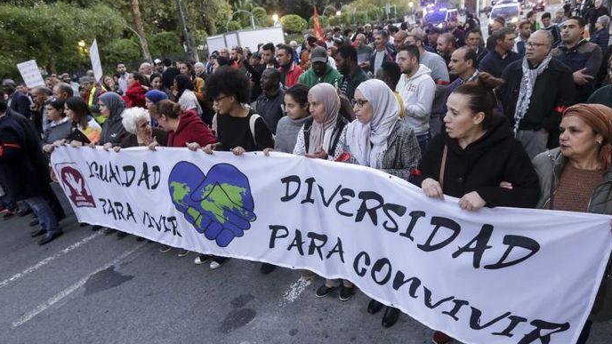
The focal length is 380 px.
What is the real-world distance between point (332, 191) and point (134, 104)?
481 centimetres

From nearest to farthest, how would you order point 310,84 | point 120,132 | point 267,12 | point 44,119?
point 120,132 → point 310,84 → point 44,119 → point 267,12

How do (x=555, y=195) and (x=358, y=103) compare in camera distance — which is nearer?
(x=555, y=195)

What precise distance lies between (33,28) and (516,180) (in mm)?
21367

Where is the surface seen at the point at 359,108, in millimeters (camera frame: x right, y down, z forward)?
(375, -448, 2628)

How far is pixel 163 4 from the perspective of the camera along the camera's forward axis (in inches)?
998

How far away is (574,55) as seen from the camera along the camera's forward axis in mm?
4393

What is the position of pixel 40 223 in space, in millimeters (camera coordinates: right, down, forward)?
(-3755, 727, 5305)

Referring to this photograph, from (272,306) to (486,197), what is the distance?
2.01m

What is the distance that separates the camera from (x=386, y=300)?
2.68 m

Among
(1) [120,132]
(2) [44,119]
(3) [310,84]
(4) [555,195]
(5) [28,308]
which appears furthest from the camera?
(2) [44,119]

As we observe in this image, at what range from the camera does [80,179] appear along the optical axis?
472 cm

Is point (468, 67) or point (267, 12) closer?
point (468, 67)

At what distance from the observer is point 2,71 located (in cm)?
2162

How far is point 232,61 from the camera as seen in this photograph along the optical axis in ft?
32.5

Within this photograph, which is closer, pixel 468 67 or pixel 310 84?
pixel 468 67

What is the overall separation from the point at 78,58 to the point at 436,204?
23.7m

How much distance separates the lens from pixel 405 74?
4218 millimetres

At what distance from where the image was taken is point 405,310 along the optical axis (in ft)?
8.46

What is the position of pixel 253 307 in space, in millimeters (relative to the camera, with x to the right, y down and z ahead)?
(-453, 1156, 3246)

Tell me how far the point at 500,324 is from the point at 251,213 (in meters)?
1.99

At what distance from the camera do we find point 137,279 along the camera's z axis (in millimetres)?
3900

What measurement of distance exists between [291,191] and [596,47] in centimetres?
399
